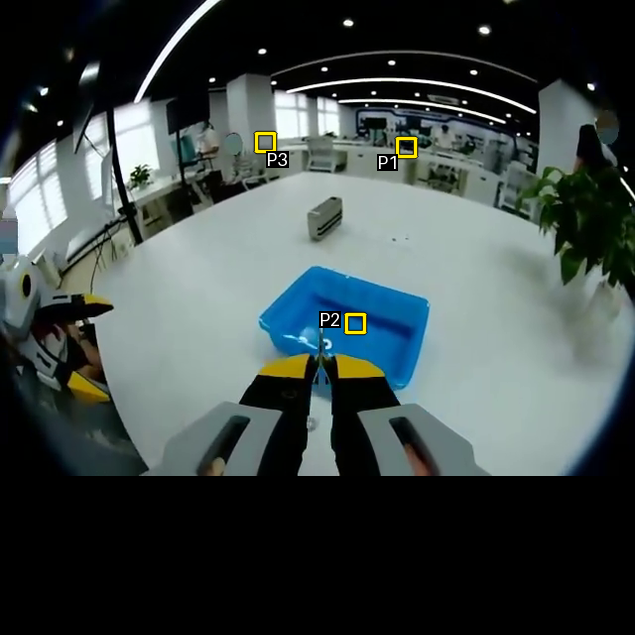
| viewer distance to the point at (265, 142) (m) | 3.91 |
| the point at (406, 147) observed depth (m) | 4.53 |
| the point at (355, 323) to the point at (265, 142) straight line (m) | 4.56 |
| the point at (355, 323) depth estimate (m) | 0.27 |
